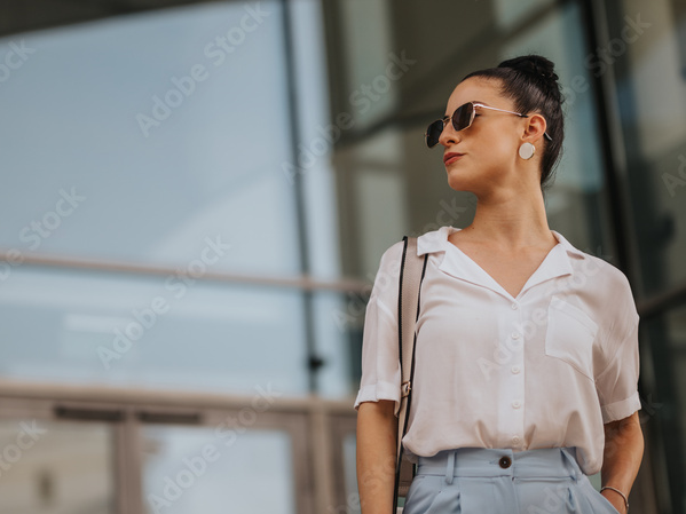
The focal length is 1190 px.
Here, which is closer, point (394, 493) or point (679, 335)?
point (394, 493)

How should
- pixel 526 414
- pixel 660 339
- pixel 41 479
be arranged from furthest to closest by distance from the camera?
pixel 660 339 > pixel 41 479 > pixel 526 414

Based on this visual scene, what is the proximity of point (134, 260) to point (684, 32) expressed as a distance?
3.15 m

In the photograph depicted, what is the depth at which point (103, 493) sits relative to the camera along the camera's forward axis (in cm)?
555

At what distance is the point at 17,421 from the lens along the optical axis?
543cm

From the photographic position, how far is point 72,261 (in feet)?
18.9

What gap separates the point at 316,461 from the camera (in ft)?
19.7

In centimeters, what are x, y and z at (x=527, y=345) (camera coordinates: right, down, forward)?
(27, 13, 174)

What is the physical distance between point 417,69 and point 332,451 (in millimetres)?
2214

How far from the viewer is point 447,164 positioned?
1.90 m

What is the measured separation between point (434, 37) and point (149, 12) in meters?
1.65

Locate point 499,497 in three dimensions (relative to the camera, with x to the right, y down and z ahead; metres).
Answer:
(0.21, 0.33, 1.63)

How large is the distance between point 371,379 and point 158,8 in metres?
5.03

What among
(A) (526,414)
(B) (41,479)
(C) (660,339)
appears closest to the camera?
(A) (526,414)

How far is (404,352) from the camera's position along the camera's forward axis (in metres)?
1.76

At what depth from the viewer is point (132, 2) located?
640 cm

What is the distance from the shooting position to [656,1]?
22.2ft

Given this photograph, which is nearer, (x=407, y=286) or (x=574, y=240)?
(x=407, y=286)

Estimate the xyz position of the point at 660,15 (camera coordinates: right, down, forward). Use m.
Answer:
(1.74, -1.33, 6.72)

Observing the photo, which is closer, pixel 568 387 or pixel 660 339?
pixel 568 387

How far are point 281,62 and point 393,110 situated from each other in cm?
68

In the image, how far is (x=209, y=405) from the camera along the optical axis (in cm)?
584

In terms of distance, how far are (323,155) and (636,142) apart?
179 cm
